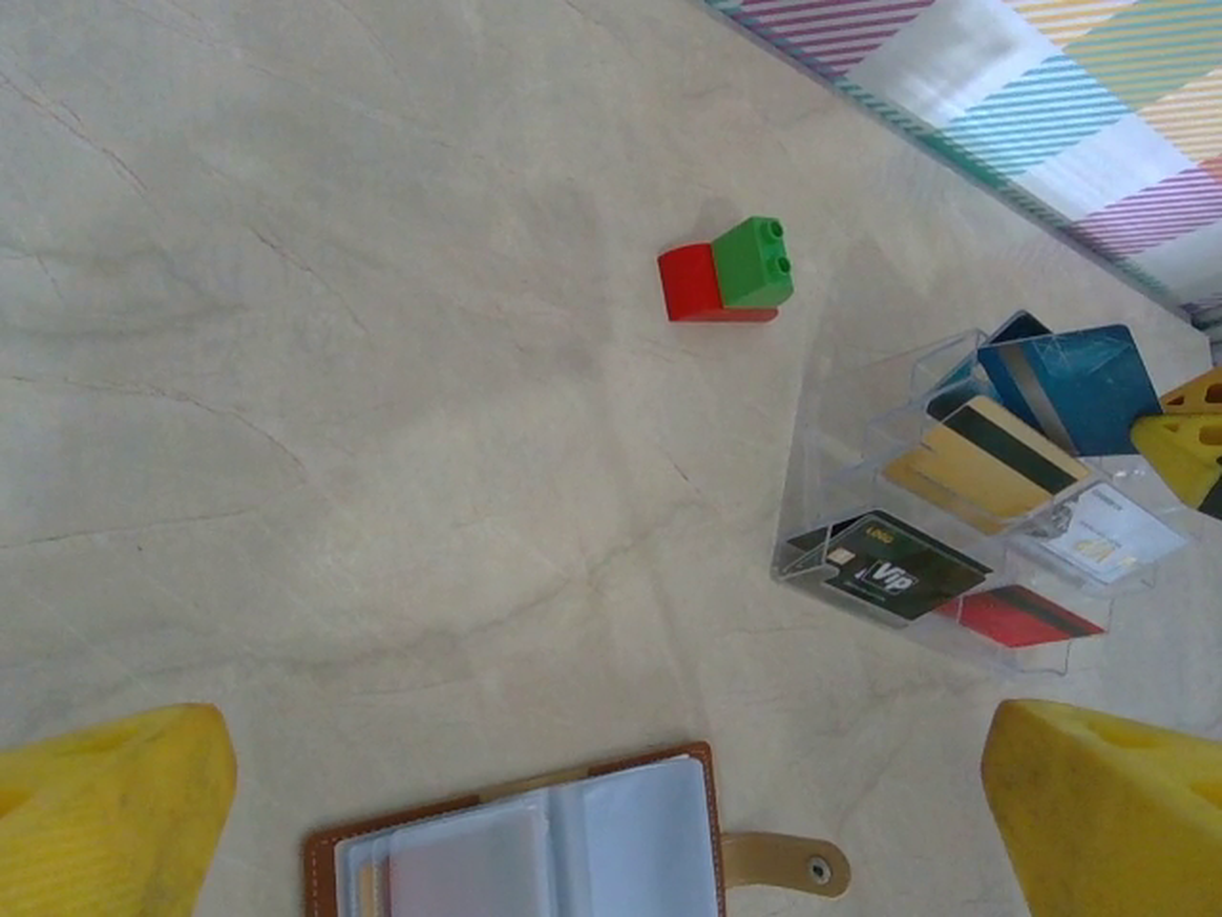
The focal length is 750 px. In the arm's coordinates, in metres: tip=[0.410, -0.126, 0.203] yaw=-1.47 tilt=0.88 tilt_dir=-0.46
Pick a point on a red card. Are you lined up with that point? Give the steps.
Red card: pixel (1022, 616)
Where the gripper would land if lowered vertically: (297, 693)
Error right in the image ~ 0.348 m
Error up in the image ~ 0.030 m
Image right, in the arm's axes = (cos(yaw), sin(yaw)) = (cos(-1.47), sin(-1.47)) = (0.101, -0.995)
Image up, in the arm's axes = (-sin(yaw), cos(yaw)) = (0.995, 0.101)
Move = error right * image right + error up * image up = 0.348 * (0.101, -0.995) + 0.030 * (0.995, 0.101) = (0.065, -0.343) m
Goal = tip + move = (0.410, -0.126) + (0.065, -0.343) = (0.475, -0.469) m
Length of the move = sqrt(0.065**2 + (-0.343)**2) = 0.349 m
Lined up (within 0.02 m)? 0.349 >= 0.02, so no
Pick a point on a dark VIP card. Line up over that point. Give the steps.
Dark VIP card: pixel (896, 562)
Where the gripper would land if lowered vertically: (297, 693)
Error right in the image ~ 0.249 m
Error up in the image ~ 0.052 m
Image right, in the arm's axes = (cos(yaw), sin(yaw)) = (cos(-1.47), sin(-1.47)) = (0.101, -0.995)
Image up, in the arm's axes = (-sin(yaw), cos(yaw)) = (0.995, 0.101)
Move = error right * image right + error up * image up = 0.249 * (0.101, -0.995) + 0.052 * (0.995, 0.101) = (0.077, -0.243) m
Goal = tip + move = (0.410, -0.126) + (0.077, -0.243) = (0.487, -0.369) m
Length of the move = sqrt(0.077**2 + (-0.243)**2) = 0.255 m
Already lined up (within 0.02 m)? 0.255 >= 0.02, so no
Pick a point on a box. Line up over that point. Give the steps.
Box: pixel (917, 507)
Where the gripper would land if lowered vertically: (297, 693)
Error right in the image ~ 0.247 m
Error up in the image ~ 0.077 m
Image right, in the arm's axes = (cos(yaw), sin(yaw)) = (cos(-1.47), sin(-1.47)) = (0.101, -0.995)
Image up, in the arm's axes = (-sin(yaw), cos(yaw)) = (0.995, 0.101)
Move = error right * image right + error up * image up = 0.247 * (0.101, -0.995) + 0.077 * (0.995, 0.101) = (0.102, -0.238) m
Goal = tip + move = (0.410, -0.126) + (0.102, -0.238) = (0.512, -0.364) m
Length of the move = sqrt(0.102**2 + (-0.238)**2) = 0.259 m
Already lined up (within 0.02 m)? 0.259 >= 0.02, so no
